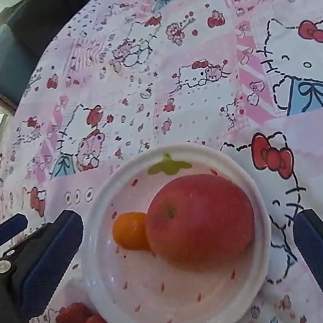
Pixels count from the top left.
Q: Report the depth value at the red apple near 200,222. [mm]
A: It's 163 millimeters away.
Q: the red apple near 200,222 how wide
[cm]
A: Around 8.3 centimeters across.
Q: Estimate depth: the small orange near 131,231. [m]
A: It's 0.222 meters away.
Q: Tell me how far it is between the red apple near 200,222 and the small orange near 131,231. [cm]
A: About 8.8 centimeters.
